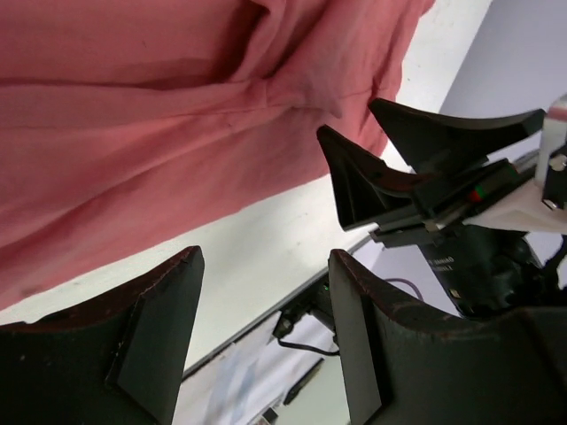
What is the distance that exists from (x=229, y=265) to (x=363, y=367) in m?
0.248

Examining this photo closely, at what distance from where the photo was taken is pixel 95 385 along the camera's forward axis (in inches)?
2.54

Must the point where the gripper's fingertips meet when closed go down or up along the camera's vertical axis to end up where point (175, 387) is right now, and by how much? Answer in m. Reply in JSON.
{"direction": "down", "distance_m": 0.039}

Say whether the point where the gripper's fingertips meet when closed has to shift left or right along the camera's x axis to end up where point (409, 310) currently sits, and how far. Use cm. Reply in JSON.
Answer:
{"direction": "right", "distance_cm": 3.6}

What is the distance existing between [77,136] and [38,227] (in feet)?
0.153

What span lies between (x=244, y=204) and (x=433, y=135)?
5.74 inches

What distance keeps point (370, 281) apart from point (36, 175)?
142mm

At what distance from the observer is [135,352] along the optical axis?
0.081m

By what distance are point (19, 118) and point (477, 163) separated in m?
0.244

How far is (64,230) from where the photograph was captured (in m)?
0.170

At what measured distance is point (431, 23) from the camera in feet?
1.229

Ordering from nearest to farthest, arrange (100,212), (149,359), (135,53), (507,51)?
(149,359) → (135,53) → (100,212) → (507,51)

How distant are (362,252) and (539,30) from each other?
1.475 feet

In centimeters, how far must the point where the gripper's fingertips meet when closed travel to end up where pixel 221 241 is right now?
15.1

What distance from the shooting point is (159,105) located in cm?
16.2

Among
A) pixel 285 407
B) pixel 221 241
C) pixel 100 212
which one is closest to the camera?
pixel 100 212

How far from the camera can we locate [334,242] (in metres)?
0.529

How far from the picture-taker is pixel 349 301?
4.04 inches

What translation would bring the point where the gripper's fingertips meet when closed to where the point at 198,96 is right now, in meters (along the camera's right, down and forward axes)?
(-0.034, -0.076, 0.023)

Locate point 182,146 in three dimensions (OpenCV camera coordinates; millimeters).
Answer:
(-49, -36, 180)

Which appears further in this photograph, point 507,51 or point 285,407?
point 285,407

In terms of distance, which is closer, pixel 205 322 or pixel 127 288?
pixel 127 288

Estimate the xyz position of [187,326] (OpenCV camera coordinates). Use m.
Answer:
(-0.032, 0.040, 0.126)

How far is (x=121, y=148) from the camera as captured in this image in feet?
0.546

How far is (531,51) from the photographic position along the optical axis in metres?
0.513

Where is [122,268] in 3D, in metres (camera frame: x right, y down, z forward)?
(-0.099, 0.034, 0.222)

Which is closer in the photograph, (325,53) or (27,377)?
(27,377)
